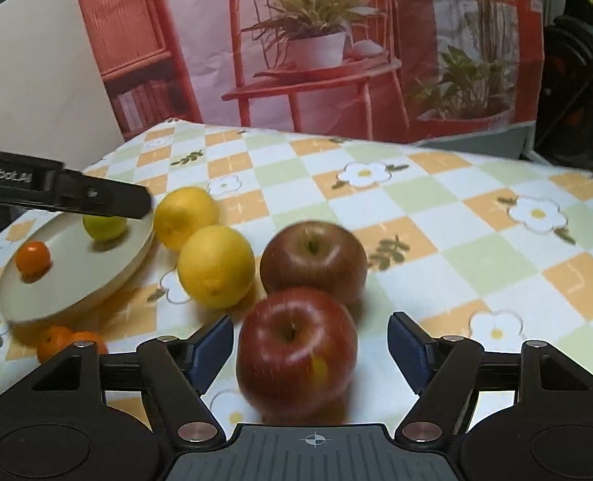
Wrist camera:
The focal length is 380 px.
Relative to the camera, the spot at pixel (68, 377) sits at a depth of 73 mm.
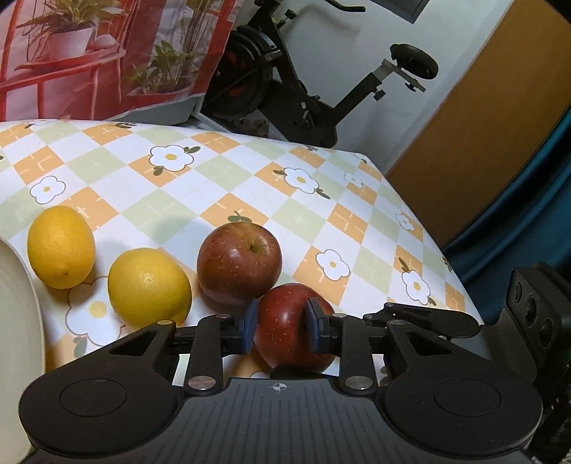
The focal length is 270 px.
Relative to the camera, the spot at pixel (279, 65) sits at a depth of 1002 mm.
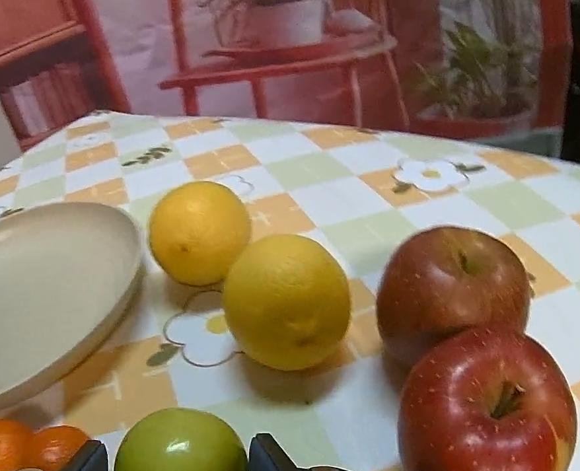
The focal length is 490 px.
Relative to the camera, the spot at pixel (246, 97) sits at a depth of 894 mm.
